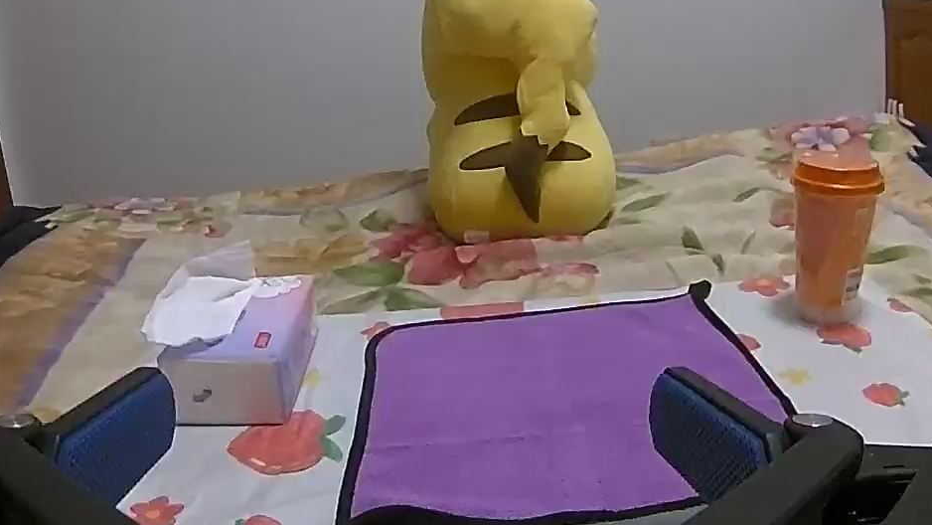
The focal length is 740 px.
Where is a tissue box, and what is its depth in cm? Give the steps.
Pixel: (241, 378)
Edges: (235, 327), (270, 422)
Size in pixels = sqrt((270 - 235)^2 + (422 - 327)^2) = 101 px
Real size: about 7.2 cm
Distance from the camera = focal length * real size / size in pixels = 740 * 7.2 / 101 = 52.8 cm
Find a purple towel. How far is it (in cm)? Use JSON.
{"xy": [512, 419], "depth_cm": 47.7}
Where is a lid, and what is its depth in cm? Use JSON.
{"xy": [849, 172], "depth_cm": 51.8}
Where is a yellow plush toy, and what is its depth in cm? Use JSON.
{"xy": [518, 149], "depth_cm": 82.8}
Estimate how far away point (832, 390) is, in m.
0.459
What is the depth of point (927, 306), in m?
0.568
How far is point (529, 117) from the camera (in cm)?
82.4
